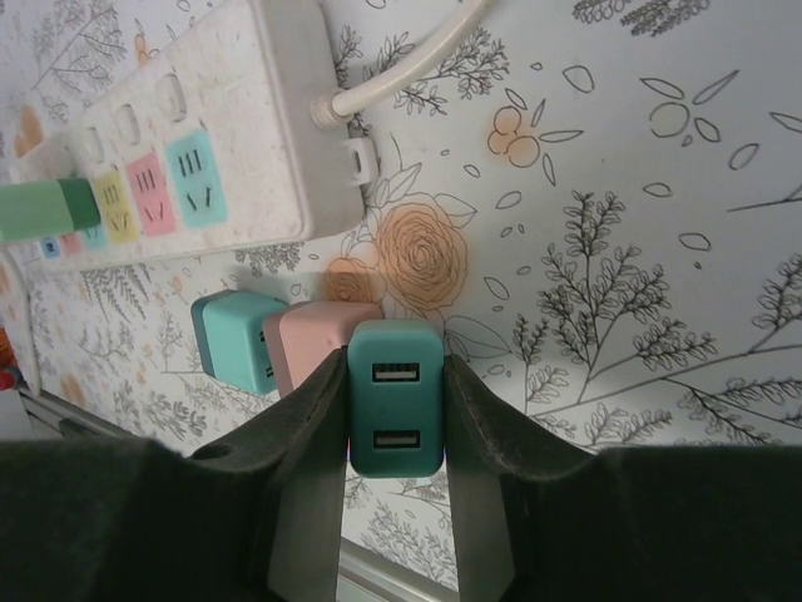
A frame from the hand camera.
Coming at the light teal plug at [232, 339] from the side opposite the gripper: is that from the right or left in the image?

Left.

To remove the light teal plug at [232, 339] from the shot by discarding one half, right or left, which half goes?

Left.

